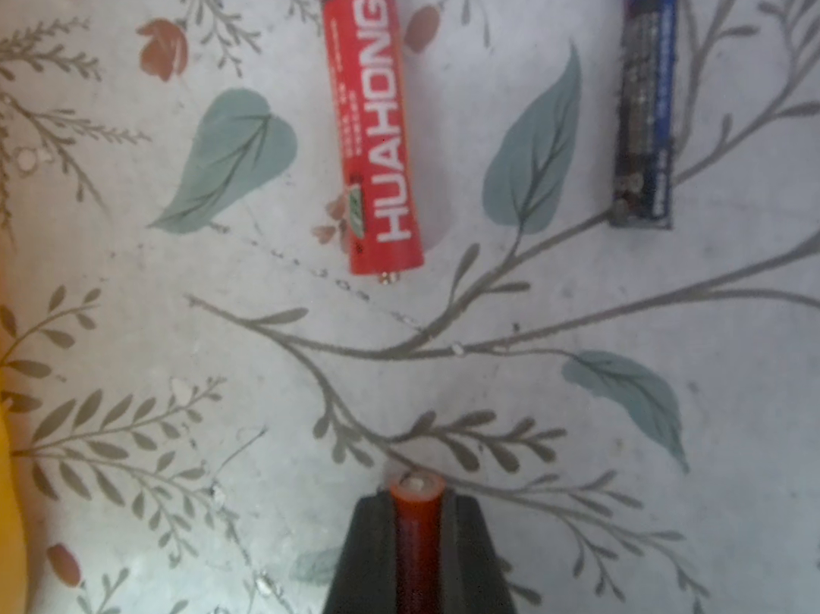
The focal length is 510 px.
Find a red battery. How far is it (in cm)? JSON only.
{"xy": [359, 4], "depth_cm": 8.5}
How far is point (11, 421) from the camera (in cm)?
11.1
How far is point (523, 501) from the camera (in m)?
0.10
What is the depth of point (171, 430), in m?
0.11
